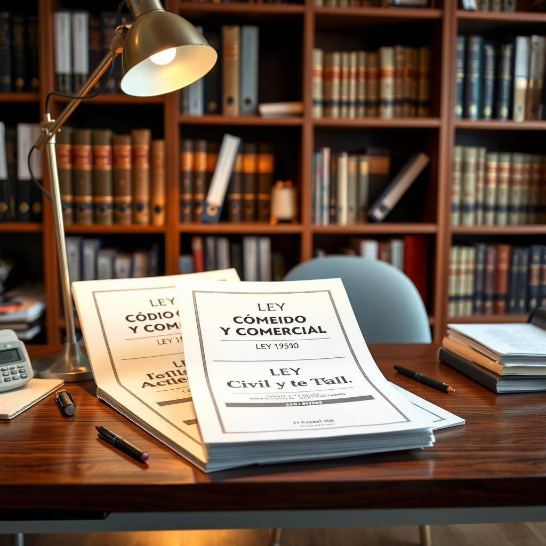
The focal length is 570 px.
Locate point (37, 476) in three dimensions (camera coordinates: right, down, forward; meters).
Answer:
(-0.23, 0.20, 0.56)

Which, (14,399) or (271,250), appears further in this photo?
(271,250)

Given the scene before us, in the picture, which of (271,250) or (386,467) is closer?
(386,467)

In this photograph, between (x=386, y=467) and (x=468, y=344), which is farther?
(x=468, y=344)

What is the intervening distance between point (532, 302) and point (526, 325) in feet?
4.60

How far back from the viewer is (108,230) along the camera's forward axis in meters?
2.12

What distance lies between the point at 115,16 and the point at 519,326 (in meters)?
1.78

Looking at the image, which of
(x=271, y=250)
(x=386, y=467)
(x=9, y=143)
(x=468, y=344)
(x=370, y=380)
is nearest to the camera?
(x=386, y=467)

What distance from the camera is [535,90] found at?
2248mm

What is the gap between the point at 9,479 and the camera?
556 millimetres

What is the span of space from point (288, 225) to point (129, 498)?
1672 millimetres

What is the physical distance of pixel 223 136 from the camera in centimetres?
244

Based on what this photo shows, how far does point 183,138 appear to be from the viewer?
7.97 feet

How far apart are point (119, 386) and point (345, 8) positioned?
1.81m

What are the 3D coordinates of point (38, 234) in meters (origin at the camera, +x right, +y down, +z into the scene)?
(-0.99, -0.16, 2.41)

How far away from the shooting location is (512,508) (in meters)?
0.56

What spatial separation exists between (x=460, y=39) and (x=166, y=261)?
1.41m

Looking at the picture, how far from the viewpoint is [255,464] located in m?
0.58

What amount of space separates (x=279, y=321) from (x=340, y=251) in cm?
168

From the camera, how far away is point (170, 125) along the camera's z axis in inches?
82.7

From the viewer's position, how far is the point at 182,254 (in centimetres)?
245

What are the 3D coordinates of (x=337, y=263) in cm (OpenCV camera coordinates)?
(18, -3, 156)

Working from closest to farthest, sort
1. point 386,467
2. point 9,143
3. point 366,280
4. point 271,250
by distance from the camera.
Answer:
point 386,467 < point 366,280 < point 9,143 < point 271,250
